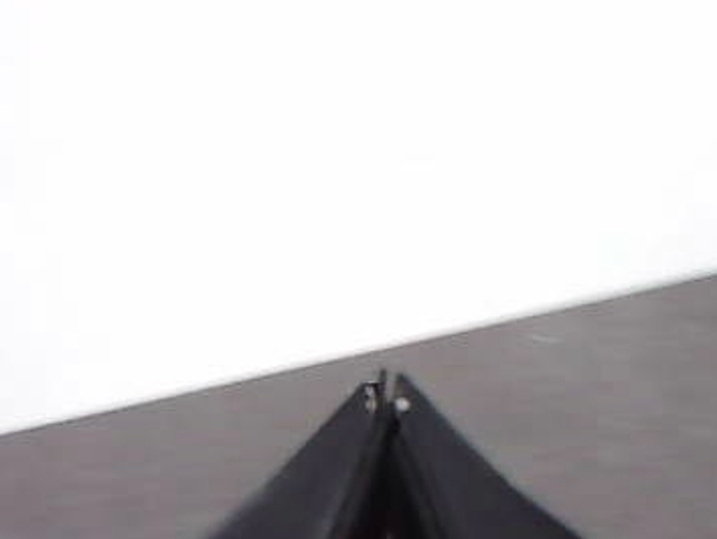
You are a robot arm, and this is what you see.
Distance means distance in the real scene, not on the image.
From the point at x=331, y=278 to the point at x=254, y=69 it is 19cm.
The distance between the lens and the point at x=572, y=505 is 59cm.
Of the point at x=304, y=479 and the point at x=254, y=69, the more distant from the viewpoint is the point at x=254, y=69.
